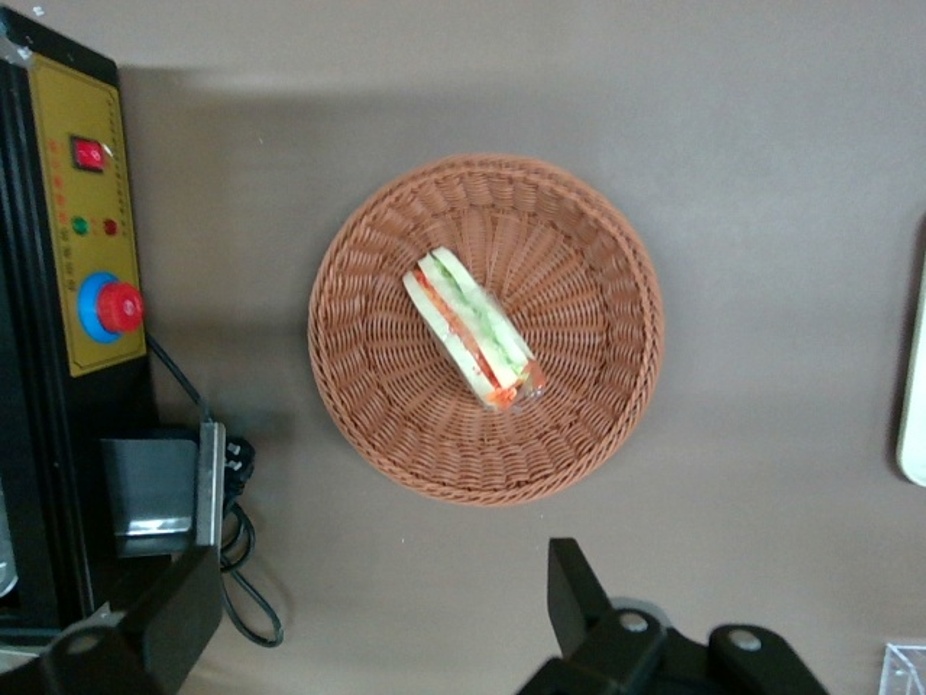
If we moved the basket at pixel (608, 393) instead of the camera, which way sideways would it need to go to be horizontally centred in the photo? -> Left.
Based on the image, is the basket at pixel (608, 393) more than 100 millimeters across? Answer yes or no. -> Yes.
